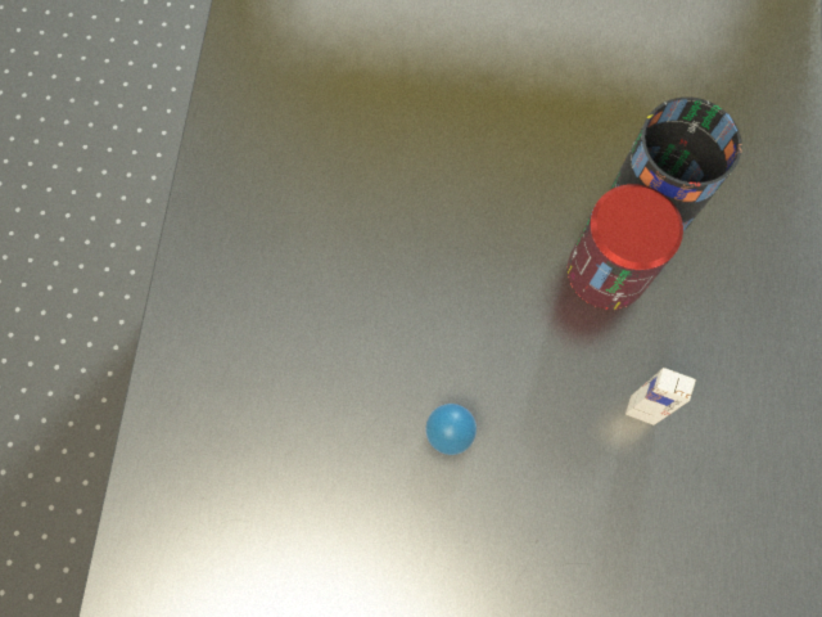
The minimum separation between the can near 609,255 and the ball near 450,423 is 15cm.
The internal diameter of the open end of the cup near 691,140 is 8cm.
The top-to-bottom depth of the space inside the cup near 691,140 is 12cm.
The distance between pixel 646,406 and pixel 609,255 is 13cm.
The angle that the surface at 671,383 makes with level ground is 1°.
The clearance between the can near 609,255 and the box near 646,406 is 8cm.
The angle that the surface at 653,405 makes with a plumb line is 0°.
